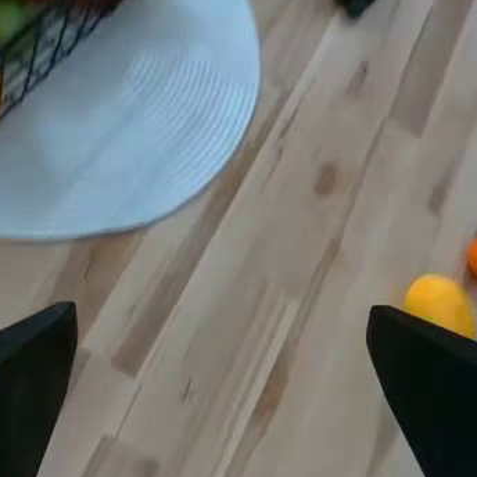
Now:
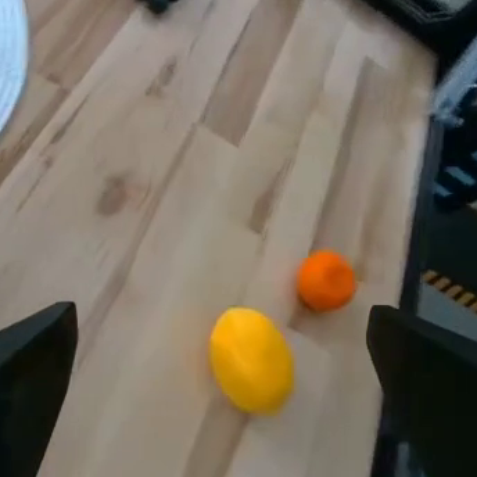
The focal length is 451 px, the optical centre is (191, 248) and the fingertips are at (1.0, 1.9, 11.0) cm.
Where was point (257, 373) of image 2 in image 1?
[450, 322]
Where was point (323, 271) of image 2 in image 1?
out of view
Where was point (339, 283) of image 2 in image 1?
out of view
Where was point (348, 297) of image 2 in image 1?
out of view
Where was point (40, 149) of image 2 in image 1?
[273, 141]
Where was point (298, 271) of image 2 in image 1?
[470, 248]
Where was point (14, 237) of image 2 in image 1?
[260, 213]
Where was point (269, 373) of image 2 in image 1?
[458, 323]
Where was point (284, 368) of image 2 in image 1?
[473, 323]
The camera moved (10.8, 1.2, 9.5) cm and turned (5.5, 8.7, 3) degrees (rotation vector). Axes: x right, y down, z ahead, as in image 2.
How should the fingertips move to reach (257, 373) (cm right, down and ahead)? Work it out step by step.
Same point in image 1: (450, 322)
Lens distortion: small
With the camera's turn undone = (450, 322) rotated by (-5.5, -8.7, -3) degrees = (374, 349)
Parallax in x = 374 - 257 = 117 px
Pixels from centre = 374 - 191 = 183 px
Depth = (focal length × move right - pixels from centre × move ahead) / parallax = (451 × 10.8 - 183 × 9.5) / 117 = (4870.8 - 1738.5) / 117 = 3132.3 / 117 = 26.8 cm
Right of the camera = (x - centre x) × depth / focal length = (257 - 191) × 26.8 / 451 = 3.9 cm
Down from the camera = (y - centre y) × depth / focal length = (373 - 248) × 26.8 / 451 = 7.4 cm
From the fingertips = (right, down, depth) - fingertips = (3.9, 7.4, 26.8) - (1.0, 1.9, 11.0) = (2.9, 5.5, 15.8) cm
If I closed now, would that point be between the fingertips? no
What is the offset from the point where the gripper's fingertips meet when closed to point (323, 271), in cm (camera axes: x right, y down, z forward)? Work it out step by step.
Same point in image 1: out of view, so can't triangulate
Depth by eye ≈ 32.1 cm
Right of the camera = (x - centre x) × depth / focal length = (323 - 191) × 32.1 / 451 = 9.4 cm
Down from the camera = (y - centre y) × depth / focal length = (271 - 248) × 32.1 / 451 = 1.6 cm
From the fingertips = (right, down, depth) - fingertips = (9.4, 1.6, 32.1) - (1.0, 1.9, 11.0) = (8.4, -0.3, 21.1) cm
If I closed now, would that point be between the fingertips? no
